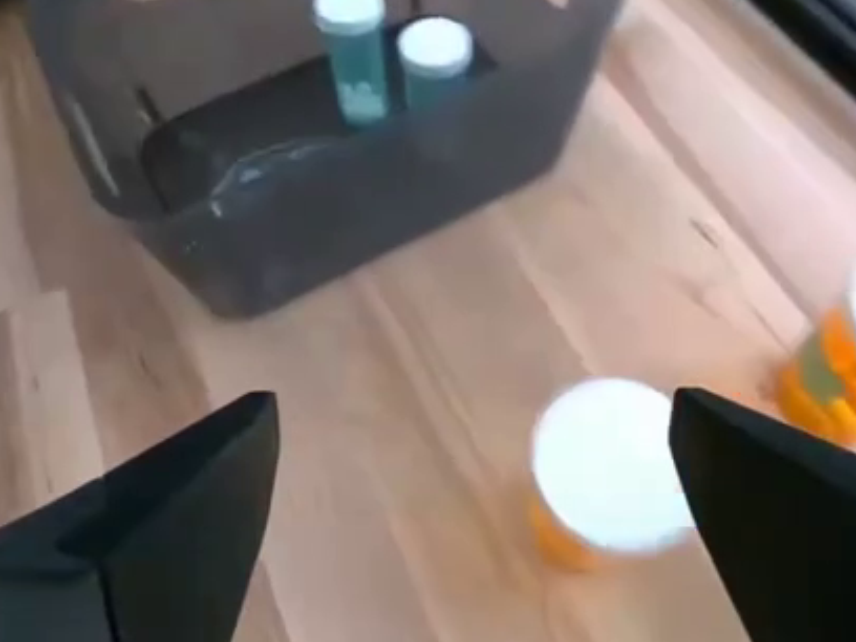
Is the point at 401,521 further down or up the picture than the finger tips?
Down.

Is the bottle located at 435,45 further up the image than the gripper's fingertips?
Yes.

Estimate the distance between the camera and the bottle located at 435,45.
9.9in.

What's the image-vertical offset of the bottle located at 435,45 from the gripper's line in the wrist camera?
2.2in up.

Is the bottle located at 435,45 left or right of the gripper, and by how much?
0.2in left.

